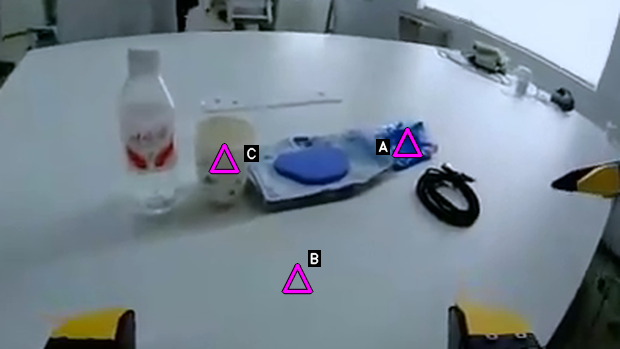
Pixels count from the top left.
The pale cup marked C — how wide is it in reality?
5.5 cm.

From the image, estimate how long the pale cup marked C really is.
10.4 cm.

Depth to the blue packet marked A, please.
55.3 cm.

